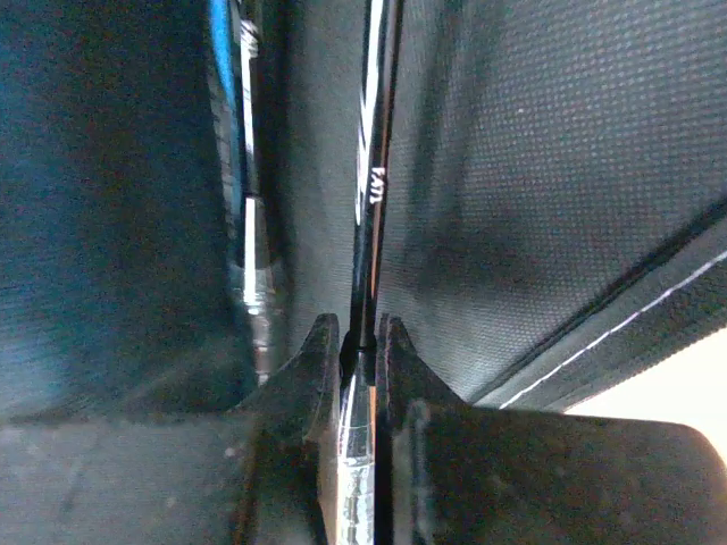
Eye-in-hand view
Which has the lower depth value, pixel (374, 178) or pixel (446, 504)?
Pixel (446, 504)
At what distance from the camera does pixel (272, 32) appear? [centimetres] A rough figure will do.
Roughly 14cm
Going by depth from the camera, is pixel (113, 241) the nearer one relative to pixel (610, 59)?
No
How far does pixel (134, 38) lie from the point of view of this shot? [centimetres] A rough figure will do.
Roughly 13cm
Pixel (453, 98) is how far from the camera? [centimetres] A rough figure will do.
Roughly 12cm
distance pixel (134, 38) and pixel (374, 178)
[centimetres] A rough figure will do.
Roughly 8cm
